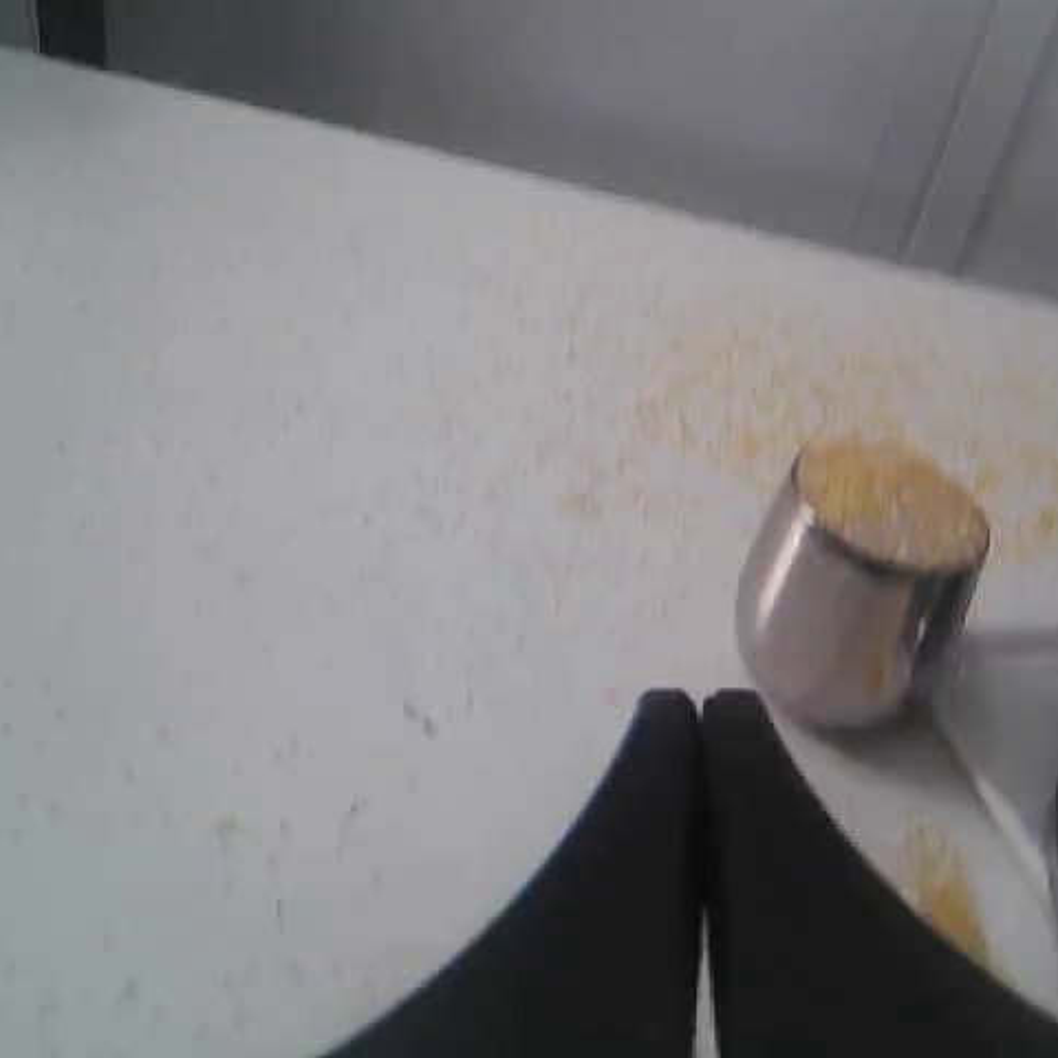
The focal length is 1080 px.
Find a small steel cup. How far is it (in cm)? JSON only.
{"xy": [845, 633], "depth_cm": 33.1}
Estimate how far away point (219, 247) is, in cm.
53.0
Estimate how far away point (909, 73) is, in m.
1.04
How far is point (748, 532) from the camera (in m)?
0.45
